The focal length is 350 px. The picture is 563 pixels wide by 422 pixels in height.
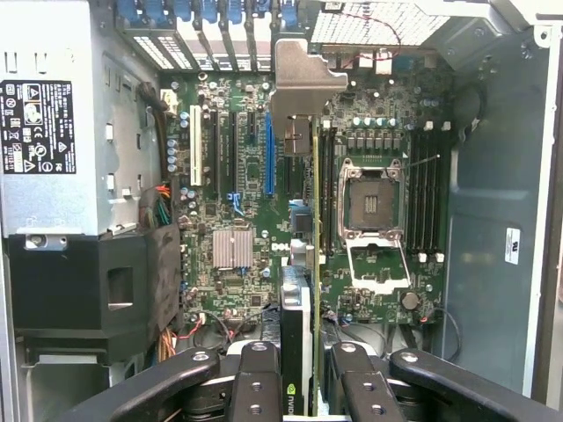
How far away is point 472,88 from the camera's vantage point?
350mm

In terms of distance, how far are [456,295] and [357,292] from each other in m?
0.109

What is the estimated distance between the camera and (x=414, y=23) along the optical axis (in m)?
0.298

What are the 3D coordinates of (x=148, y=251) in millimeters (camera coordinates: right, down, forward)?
(-109, 30, 285)

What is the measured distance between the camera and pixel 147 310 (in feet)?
0.940

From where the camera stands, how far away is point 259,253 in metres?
0.400

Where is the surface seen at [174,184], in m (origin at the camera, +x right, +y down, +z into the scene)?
(-0.114, -0.033, 0.373)

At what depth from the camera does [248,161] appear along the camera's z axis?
0.391 m

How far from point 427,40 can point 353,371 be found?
13.61 inches

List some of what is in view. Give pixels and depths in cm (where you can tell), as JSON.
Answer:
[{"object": "CPU socket", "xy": [369, 202], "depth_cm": 39.7}, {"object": "gpu", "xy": [315, 219]}]

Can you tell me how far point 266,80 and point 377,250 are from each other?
0.231 m

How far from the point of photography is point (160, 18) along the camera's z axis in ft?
0.869

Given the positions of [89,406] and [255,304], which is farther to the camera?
[255,304]

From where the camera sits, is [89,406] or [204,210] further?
[204,210]

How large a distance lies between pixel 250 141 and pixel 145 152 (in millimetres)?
112

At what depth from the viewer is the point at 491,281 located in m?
0.322

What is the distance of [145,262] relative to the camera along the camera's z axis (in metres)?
0.281

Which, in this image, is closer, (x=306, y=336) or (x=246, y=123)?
(x=306, y=336)
